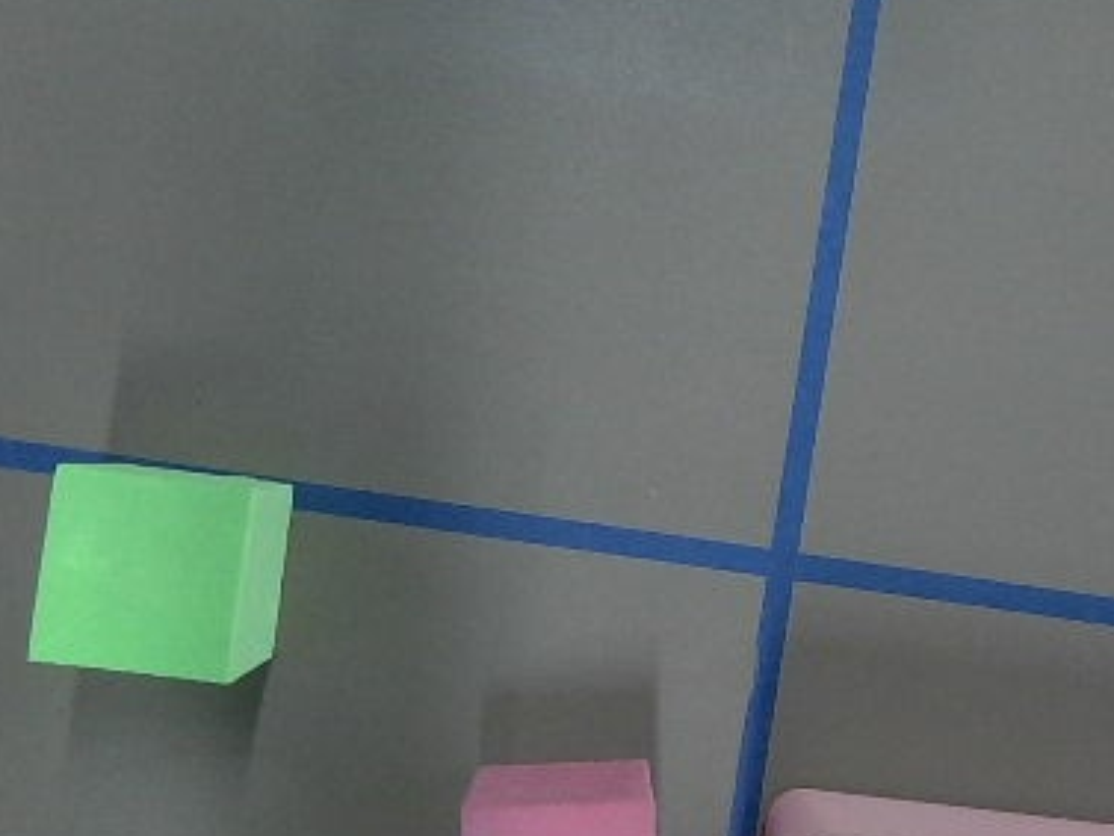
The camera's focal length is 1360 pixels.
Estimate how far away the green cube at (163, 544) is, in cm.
41.3
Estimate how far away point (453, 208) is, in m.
0.48
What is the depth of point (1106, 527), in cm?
49.6
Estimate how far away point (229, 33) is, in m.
0.48
